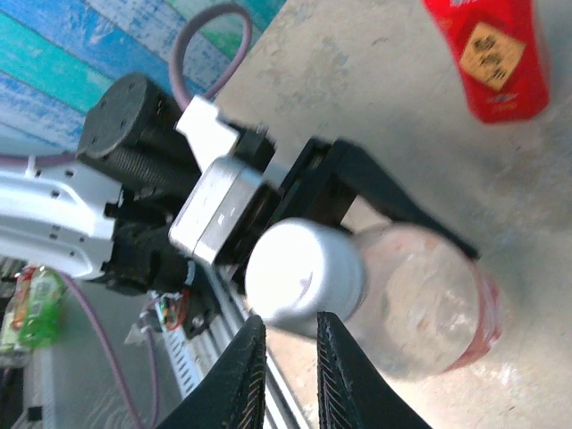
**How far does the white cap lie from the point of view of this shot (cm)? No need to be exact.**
About 10 centimeters.

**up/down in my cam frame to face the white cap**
Up.

